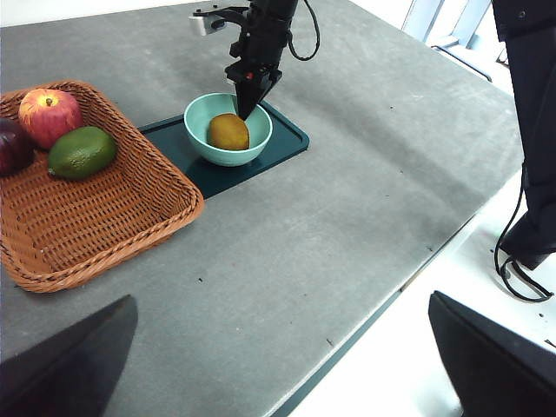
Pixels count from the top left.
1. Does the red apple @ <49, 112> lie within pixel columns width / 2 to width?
No.
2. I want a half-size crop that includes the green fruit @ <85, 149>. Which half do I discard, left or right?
Right.
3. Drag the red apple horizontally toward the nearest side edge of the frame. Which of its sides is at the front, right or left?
Left.
